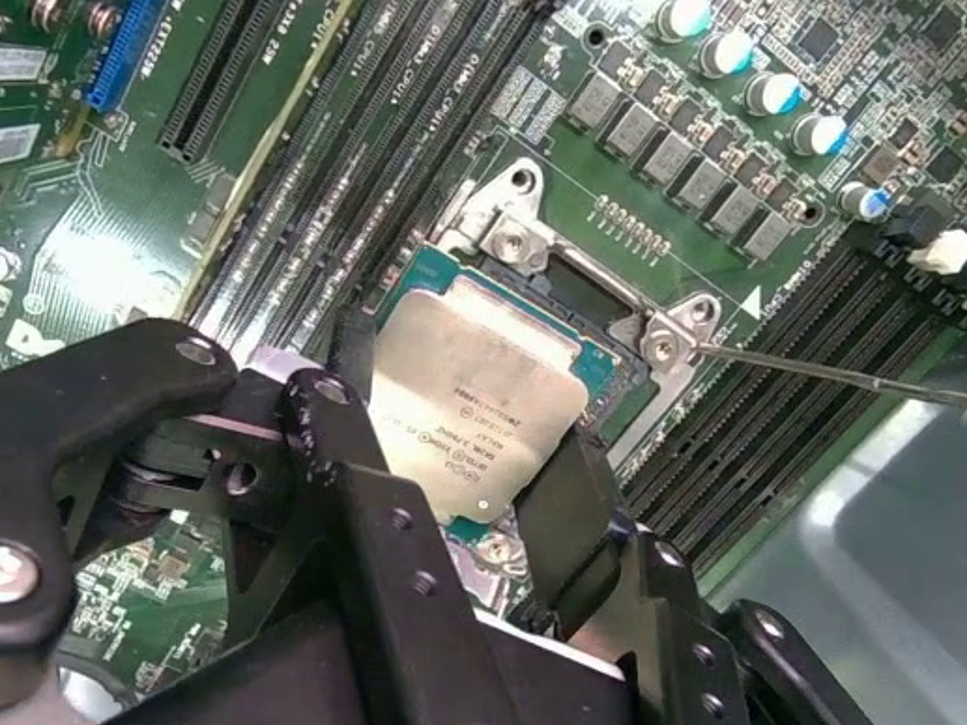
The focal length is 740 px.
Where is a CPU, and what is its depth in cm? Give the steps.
Pixel: (490, 421)
Endpoints: (377, 342), (552, 453)
Apparent size = sqrt((552 - 377)**2 + (453 - 342)**2) = 207 px
Real size ~ 4.2 cm
Depth = focal length * real size / apparent size = 740 * 4.2 / 207 = 15.0 cm
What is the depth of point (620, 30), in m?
0.160
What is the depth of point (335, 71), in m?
0.160
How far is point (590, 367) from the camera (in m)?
0.146
